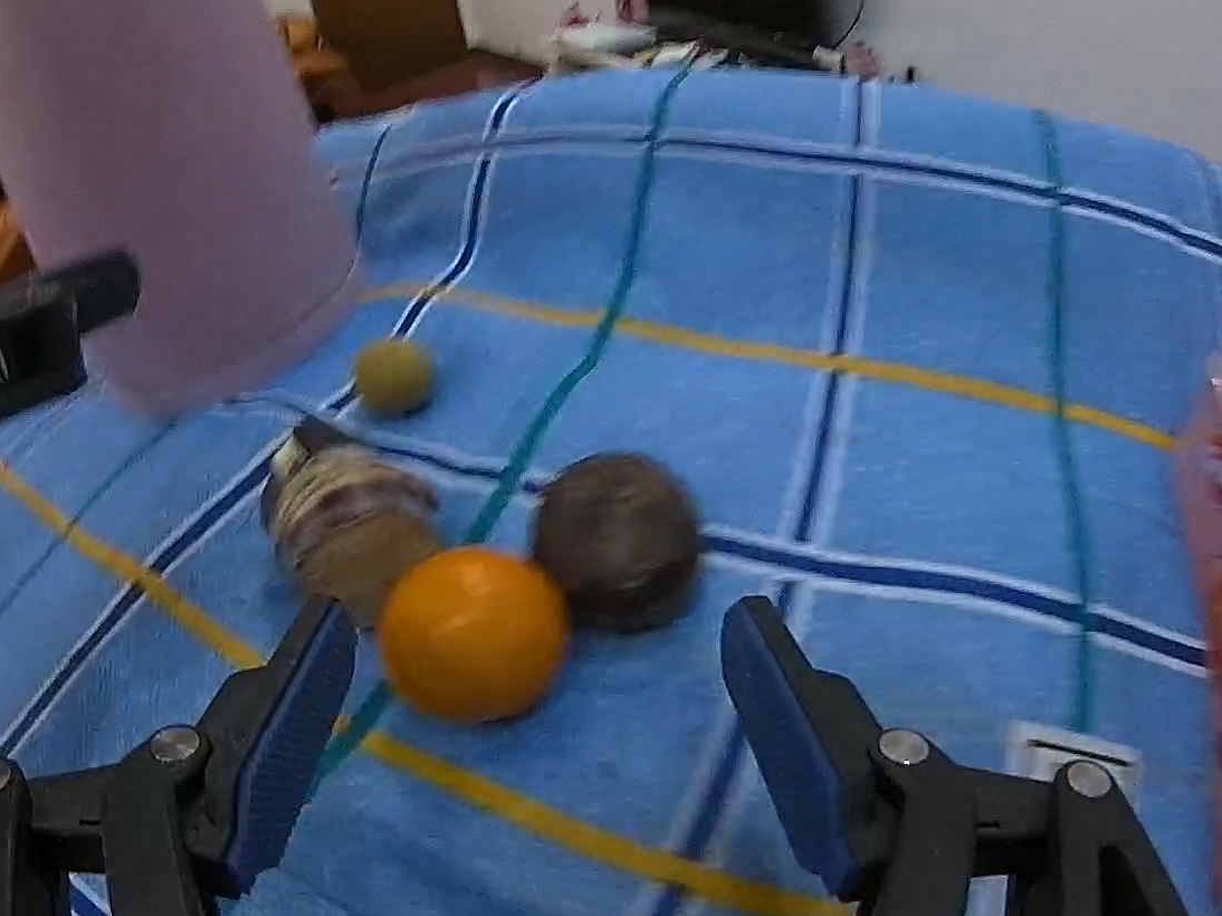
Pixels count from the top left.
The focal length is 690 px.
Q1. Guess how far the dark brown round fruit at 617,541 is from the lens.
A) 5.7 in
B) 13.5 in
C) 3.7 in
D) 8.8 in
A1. A

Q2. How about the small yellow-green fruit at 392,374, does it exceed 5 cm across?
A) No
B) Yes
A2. A

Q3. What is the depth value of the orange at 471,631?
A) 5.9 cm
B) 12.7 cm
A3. B

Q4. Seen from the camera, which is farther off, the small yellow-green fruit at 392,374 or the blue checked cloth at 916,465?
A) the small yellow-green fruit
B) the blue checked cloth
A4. A

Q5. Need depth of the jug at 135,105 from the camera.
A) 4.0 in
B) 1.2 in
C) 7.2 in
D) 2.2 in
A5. C

